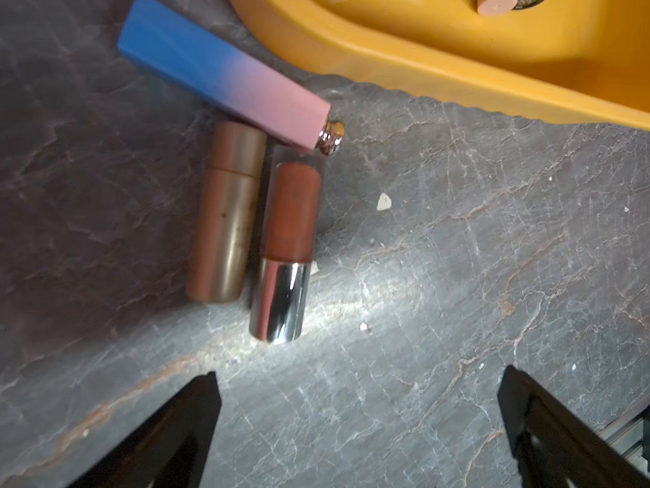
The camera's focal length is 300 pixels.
Q1. Euclidean distance to the gripper's fingertips: which is smaller, that of the gold tube at (226, 215) or that of the chrome cap at (282, 302)? Name the object.
A1. chrome cap

Q2. Along the camera's axes, how far is it from the blue-to-pink square tube at (224, 74) to the chrome cap at (282, 302) in each of left/right, up/down and forward/back? (in mm)
A2. right 16, down 80 and forward 17

